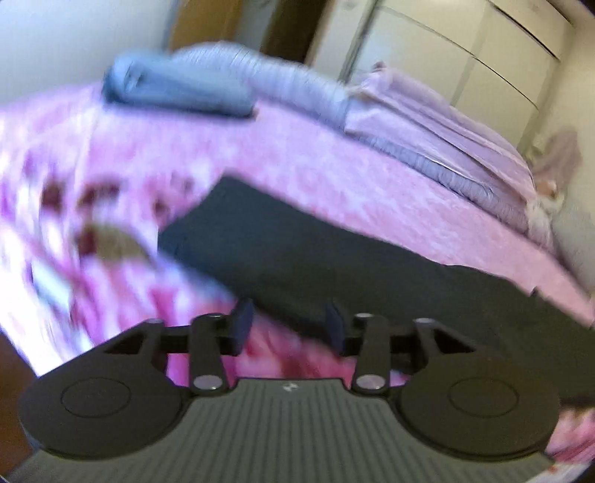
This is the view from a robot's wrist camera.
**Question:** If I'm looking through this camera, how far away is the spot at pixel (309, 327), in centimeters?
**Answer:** about 18.6 centimeters

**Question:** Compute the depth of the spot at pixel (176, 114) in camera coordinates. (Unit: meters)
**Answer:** about 0.459 meters

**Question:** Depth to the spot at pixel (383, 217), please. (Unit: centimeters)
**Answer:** about 41.9 centimeters

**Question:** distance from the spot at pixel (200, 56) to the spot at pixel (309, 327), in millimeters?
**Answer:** about 958 millimeters

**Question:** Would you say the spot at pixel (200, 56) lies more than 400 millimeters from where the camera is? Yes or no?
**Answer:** yes

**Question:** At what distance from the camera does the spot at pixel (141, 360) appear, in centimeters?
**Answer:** about 6.3 centimeters

